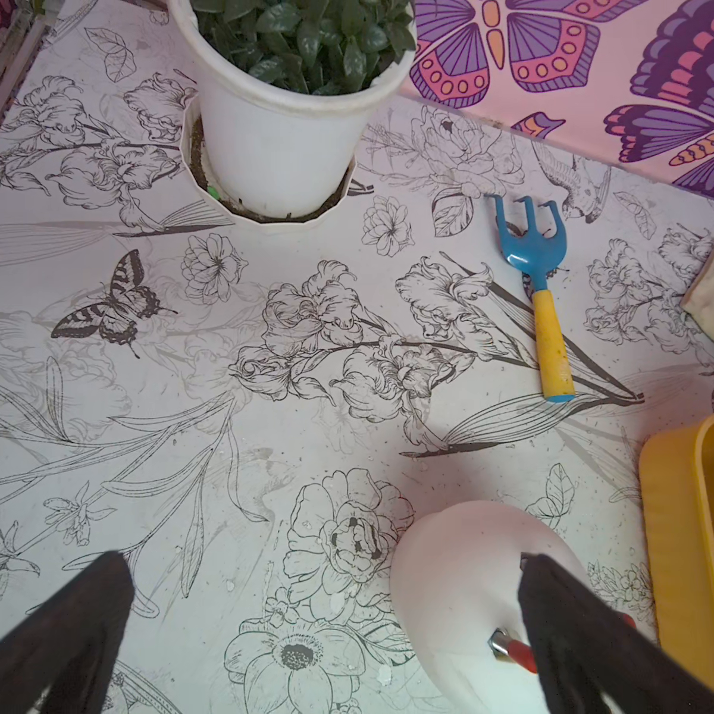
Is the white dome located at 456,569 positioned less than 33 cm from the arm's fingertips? Yes
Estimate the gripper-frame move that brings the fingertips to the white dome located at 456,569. Right: 7.4 cm, down: 12.2 cm and forward: 9.1 cm
